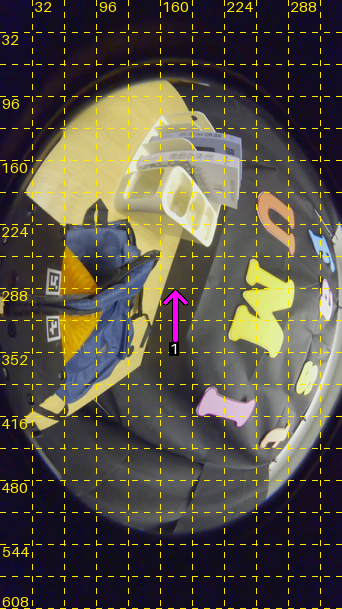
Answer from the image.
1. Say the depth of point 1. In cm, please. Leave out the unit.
68
